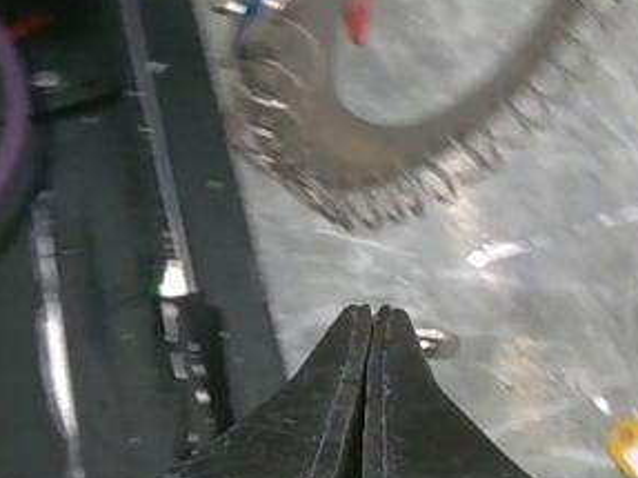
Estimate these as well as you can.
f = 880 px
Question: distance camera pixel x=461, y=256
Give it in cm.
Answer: 42.6 centimeters

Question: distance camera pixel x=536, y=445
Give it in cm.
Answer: 38.4 centimeters

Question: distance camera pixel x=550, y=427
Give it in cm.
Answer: 38.6 centimeters

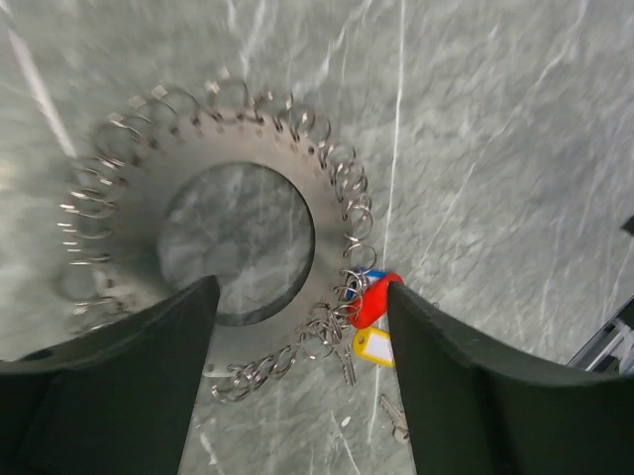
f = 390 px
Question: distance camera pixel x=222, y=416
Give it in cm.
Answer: 21.6 centimeters

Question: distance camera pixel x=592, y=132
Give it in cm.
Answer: 39.6 centimeters

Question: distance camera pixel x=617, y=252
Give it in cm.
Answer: 46.6 centimeters

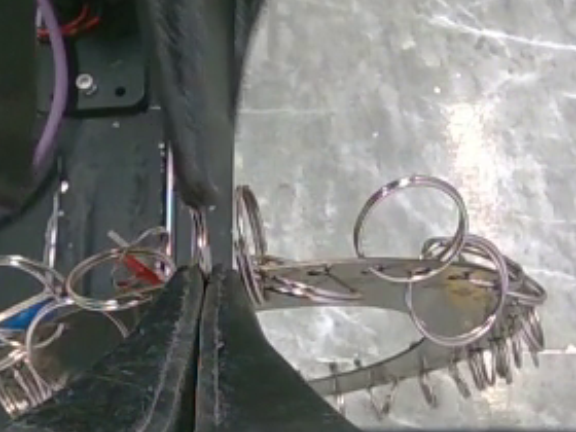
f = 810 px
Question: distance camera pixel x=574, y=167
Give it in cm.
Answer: 44.3 centimeters

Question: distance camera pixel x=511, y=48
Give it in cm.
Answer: 47.0 centimeters

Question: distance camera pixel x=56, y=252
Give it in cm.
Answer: 44.8 centimeters

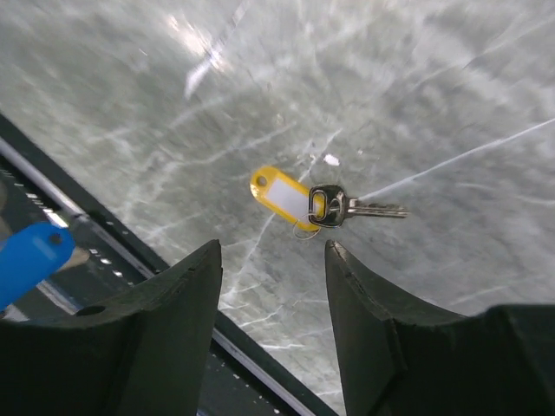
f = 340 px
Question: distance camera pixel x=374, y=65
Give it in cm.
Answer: 16.1 centimeters

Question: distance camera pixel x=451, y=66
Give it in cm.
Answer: 15.3 centimeters

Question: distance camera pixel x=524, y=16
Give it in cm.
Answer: 14.0 centimeters

